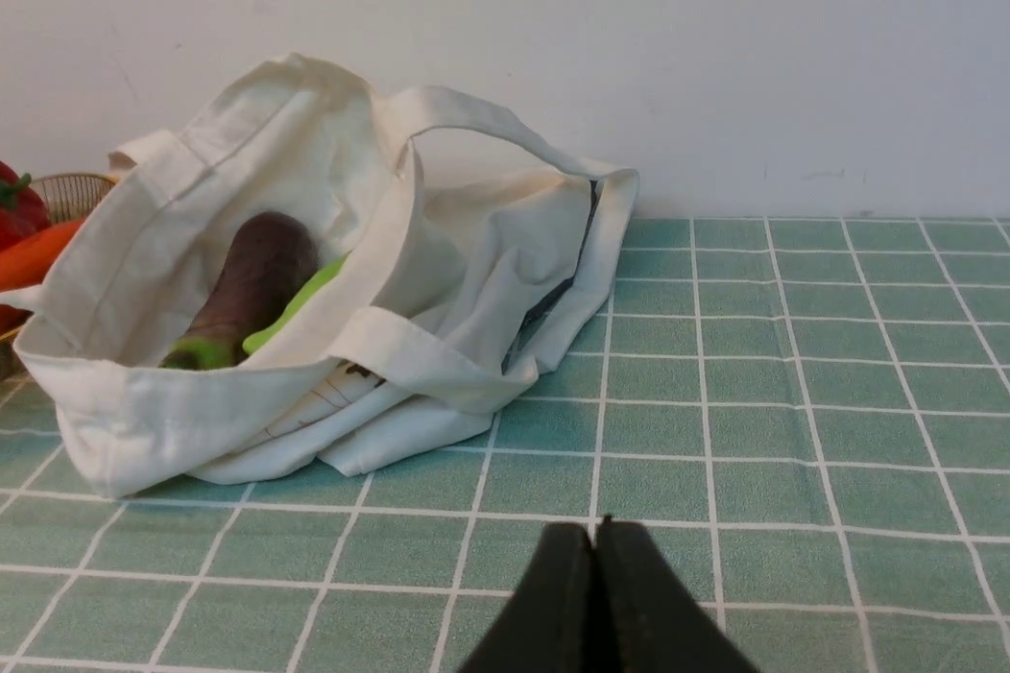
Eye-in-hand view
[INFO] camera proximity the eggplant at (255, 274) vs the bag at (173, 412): bag
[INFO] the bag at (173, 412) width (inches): 11
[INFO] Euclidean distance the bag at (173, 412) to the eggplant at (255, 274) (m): 0.11
